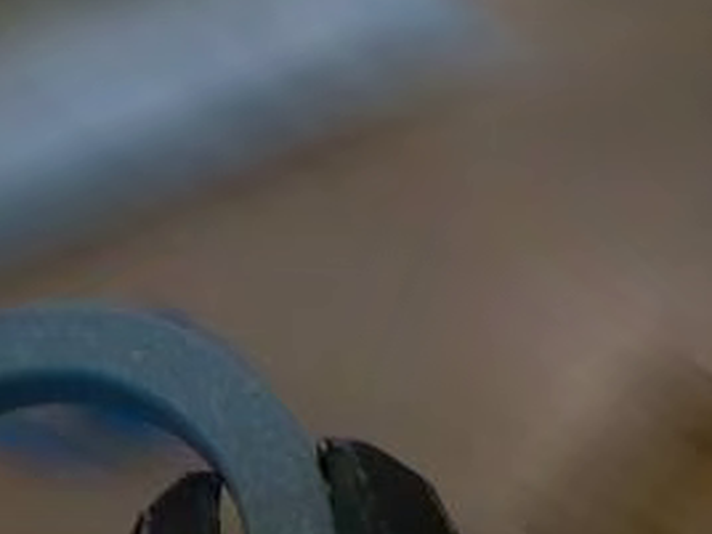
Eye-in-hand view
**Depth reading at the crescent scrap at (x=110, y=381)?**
10.2 cm.

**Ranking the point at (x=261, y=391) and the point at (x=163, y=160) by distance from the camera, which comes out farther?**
The point at (x=163, y=160).

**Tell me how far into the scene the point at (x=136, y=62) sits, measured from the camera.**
34.2 cm.

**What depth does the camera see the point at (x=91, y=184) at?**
31.2 cm.

